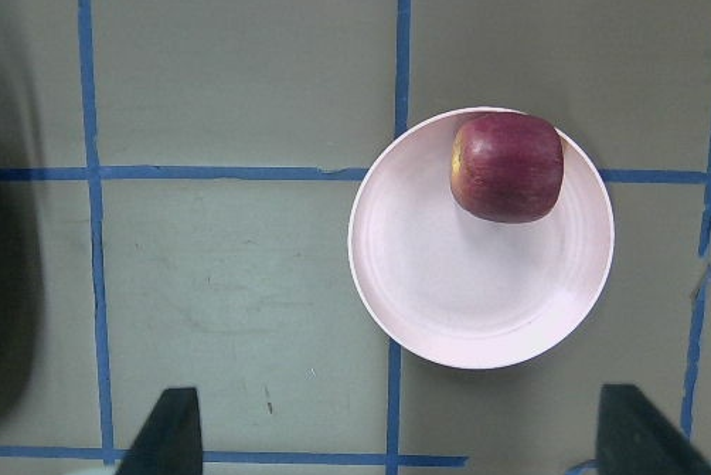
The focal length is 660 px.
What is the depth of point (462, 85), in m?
0.503
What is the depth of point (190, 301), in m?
0.537
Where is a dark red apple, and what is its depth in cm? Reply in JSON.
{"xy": [506, 152], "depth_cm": 43.2}
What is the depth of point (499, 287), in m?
0.523
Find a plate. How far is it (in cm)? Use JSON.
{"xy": [472, 292], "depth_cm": 52.3}
